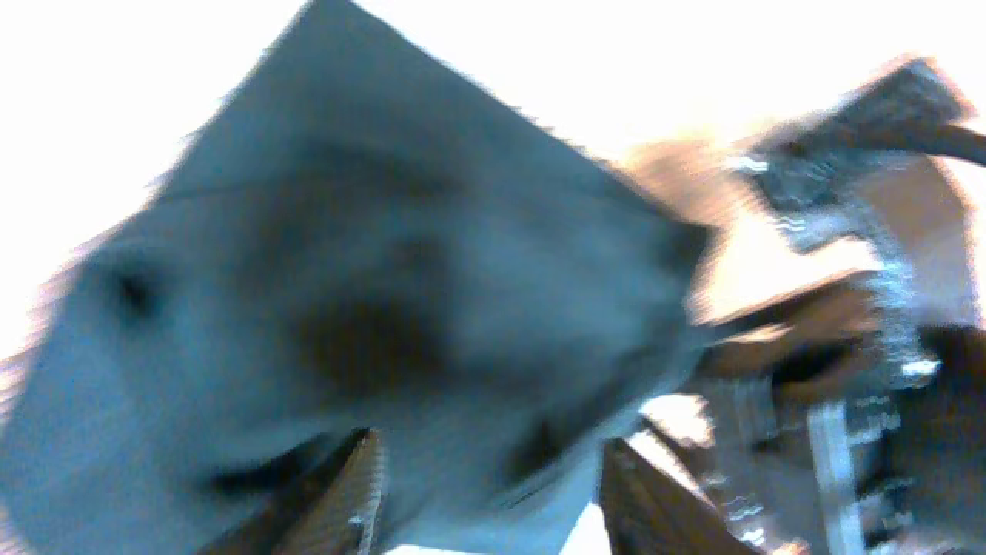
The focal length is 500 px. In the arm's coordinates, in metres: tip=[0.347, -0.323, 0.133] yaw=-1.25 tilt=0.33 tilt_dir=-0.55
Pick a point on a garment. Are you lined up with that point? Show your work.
Garment: pixel (389, 270)
Where the gripper would land: (416, 282)
Gap right in the picture ≈ -0.012 m
Gap up in the picture ≈ 0.006 m
Picture right, in the arm's axes = (cos(yaw), sin(yaw)) = (cos(-1.25), sin(-1.25)) = (0.315, -0.949)
Picture up, in the arm's axes = (-sin(yaw), cos(yaw)) = (0.949, 0.315)
Move = gap right × picture right + gap up × picture up = -0.012 × (0.315, -0.949) + 0.006 × (0.949, 0.315) = (0.002, 0.013) m
Goal = tip + move = (0.347, -0.323) + (0.002, 0.013) = (0.349, -0.310) m
Distance to move = √(0.002² + 0.013²) = 0.013 m
Lined up (within 0.02 m)? 0.013 < 0.02, so yes
